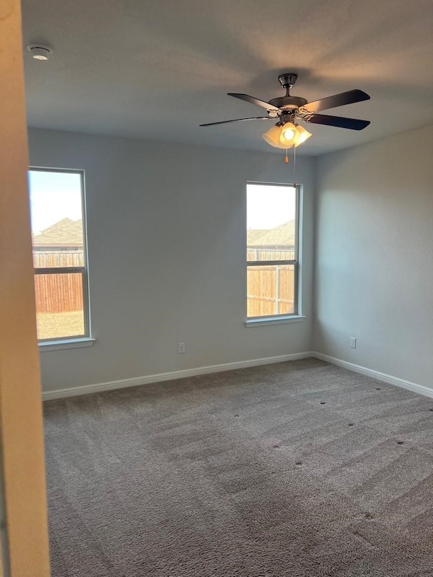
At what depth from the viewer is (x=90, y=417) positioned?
11.2 ft

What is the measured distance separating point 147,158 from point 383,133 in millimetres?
2374

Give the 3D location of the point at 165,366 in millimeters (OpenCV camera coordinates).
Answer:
(-559, 860, 4371)

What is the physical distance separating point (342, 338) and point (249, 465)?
2583 mm

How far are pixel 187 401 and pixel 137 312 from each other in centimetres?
108

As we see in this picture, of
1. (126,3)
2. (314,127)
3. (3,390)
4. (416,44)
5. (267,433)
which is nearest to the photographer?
(3,390)

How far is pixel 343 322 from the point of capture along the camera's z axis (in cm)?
477

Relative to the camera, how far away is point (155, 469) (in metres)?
2.62

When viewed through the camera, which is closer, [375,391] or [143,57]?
[143,57]

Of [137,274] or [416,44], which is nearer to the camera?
[416,44]

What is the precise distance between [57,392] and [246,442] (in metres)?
1.99

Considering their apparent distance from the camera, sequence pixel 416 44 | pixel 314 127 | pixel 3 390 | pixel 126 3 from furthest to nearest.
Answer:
pixel 314 127 > pixel 416 44 > pixel 126 3 > pixel 3 390

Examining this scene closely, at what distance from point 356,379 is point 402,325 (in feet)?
2.51

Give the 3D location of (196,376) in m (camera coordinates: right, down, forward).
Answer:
(-0.22, 0.99, 4.49)

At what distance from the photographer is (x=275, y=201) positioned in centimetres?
493

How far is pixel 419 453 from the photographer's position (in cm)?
277

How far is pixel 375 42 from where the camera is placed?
6.93 ft

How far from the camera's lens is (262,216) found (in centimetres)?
485

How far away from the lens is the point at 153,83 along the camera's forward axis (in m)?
2.62

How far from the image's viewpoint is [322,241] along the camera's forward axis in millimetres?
5031

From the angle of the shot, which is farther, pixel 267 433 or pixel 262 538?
pixel 267 433

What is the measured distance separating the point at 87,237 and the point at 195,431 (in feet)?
6.93

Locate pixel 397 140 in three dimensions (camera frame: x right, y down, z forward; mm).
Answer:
(1810, -1482, 3992)
